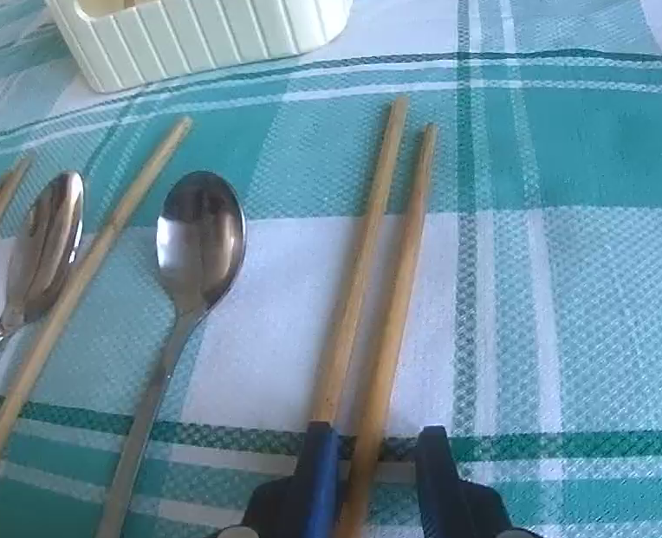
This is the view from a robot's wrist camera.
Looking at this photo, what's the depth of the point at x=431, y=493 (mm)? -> 91mm
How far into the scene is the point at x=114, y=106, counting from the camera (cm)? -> 26.4cm
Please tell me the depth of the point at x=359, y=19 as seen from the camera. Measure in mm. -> 260mm
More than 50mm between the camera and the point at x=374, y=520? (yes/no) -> Yes
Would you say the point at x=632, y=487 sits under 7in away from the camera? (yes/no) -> Yes
